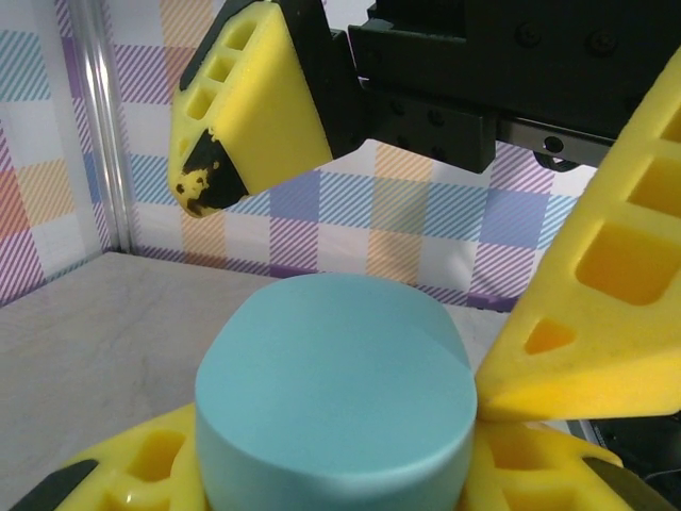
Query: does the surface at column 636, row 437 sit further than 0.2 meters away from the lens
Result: Yes.
